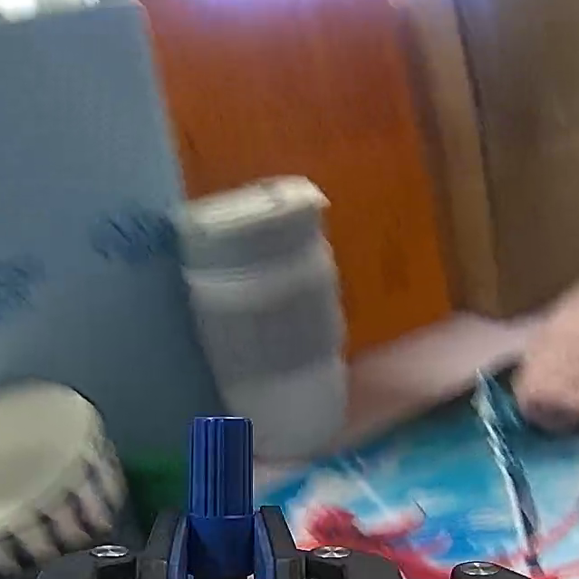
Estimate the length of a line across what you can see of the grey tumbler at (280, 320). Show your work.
True span ≈ 8.0 cm
Opposite edges: (197, 332), (343, 311)
Apparent span = √((343 − 197)² + (332 − 311)²) = 148 px
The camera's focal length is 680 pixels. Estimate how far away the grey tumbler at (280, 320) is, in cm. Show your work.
Distance = focal length × true span ÷ apparent span = 680 × 8.0 ÷ 148 = 36.8 cm
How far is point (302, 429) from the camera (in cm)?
37.8
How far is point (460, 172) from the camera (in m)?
0.47
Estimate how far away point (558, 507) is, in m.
0.28
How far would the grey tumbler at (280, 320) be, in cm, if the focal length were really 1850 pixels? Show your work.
Distance = focal length × true span ÷ apparent span = 1850 × 8.0 ÷ 148 = 100.0 cm
